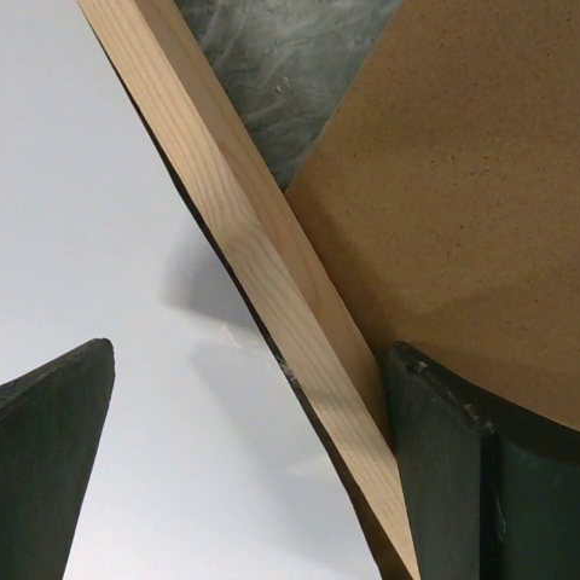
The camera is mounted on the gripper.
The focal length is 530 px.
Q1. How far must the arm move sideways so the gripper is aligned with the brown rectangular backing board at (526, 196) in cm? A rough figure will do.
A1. Should be 7cm right.

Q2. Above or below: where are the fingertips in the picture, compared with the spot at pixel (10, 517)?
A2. In the picture, the fingertips are above the spot at pixel (10, 517).

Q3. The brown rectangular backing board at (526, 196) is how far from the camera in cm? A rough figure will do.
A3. It's roughly 13cm from the lens.

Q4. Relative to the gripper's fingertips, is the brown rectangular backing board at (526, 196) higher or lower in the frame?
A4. In the frame, the brown rectangular backing board at (526, 196) appears higher than the gripper's fingertips.

